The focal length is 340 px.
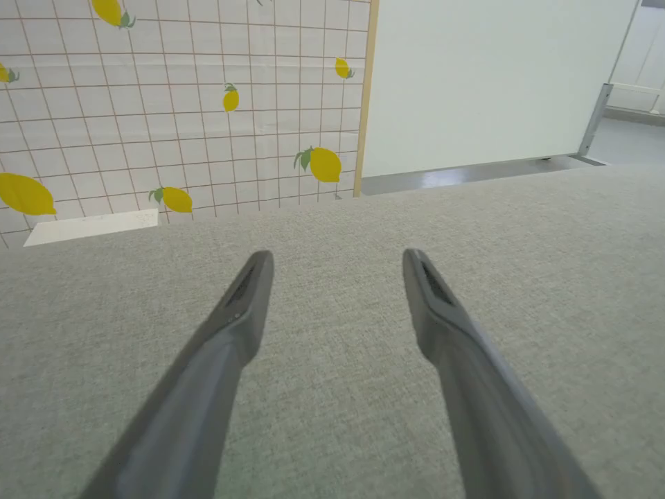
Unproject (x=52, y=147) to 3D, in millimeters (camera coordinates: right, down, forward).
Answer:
(-487, -177, 559)

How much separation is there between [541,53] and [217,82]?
1.081 meters

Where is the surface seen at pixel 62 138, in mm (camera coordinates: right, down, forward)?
(-469, -192, 558)

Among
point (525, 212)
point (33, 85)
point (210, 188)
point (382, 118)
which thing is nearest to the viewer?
point (525, 212)

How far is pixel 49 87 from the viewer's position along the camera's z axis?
20.19 inches

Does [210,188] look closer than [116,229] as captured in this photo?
No

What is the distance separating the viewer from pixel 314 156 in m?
0.767

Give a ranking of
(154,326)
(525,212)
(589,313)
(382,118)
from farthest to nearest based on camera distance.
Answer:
(382,118)
(525,212)
(589,313)
(154,326)

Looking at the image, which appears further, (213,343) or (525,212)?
(525,212)

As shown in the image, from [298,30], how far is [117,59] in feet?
1.049

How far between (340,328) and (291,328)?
2.2 centimetres

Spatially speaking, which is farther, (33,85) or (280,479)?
(33,85)

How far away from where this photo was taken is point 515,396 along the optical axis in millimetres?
69

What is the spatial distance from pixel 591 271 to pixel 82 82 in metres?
0.713

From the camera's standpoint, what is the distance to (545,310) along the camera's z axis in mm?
172

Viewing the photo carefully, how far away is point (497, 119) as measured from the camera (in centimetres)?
117.1

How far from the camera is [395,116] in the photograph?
3.293 ft

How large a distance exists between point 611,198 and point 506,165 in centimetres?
113.9

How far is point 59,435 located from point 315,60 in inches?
27.70

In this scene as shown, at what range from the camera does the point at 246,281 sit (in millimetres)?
97

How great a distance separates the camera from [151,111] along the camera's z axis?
0.591 meters

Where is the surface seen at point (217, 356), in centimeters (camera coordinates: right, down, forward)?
(-2.6, 2.4, 7.5)

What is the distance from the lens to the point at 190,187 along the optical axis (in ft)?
2.276
